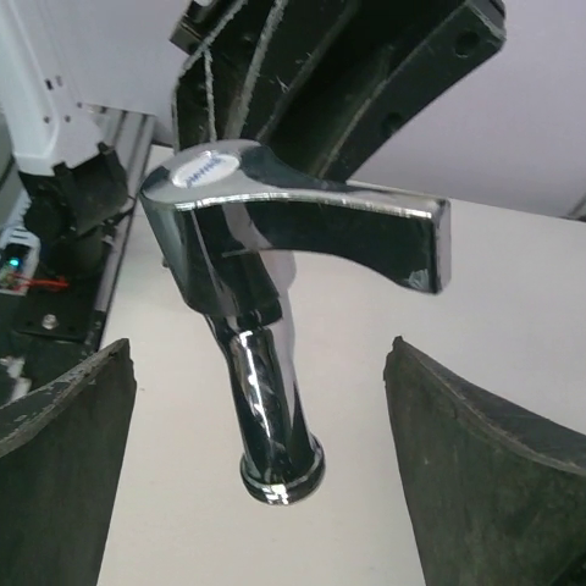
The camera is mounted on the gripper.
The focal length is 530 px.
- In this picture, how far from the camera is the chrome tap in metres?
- 0.098 m
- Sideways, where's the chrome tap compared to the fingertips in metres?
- 0.004 m to the left
